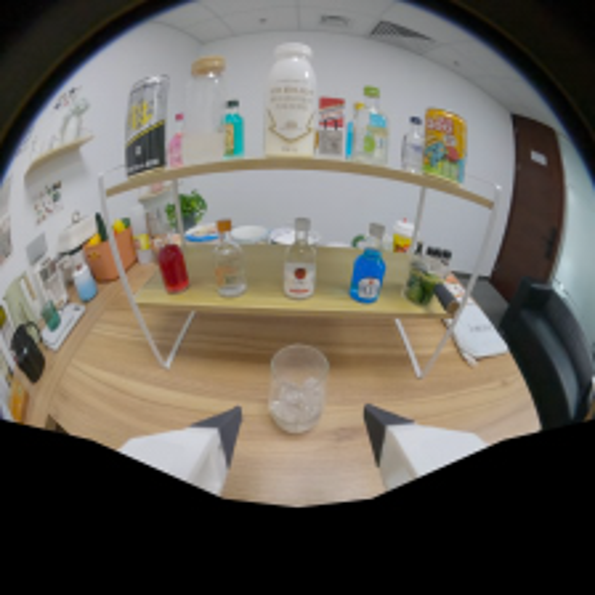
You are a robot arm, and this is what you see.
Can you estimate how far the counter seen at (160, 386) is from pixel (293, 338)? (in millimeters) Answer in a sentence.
The 3D distance between pixel (293, 338) and the counter seen at (160, 386) comes to 273 mm.
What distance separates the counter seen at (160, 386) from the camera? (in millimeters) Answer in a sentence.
The distance between the lens and the counter seen at (160, 386) is 338 mm.
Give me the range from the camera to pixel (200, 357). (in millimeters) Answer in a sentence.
From where the picture was taken, pixel (200, 357) is about 403 mm away.
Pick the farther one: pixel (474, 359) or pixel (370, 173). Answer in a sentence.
Ranking pixel (474, 359) and pixel (370, 173) by depth, the farther comes out as pixel (474, 359).
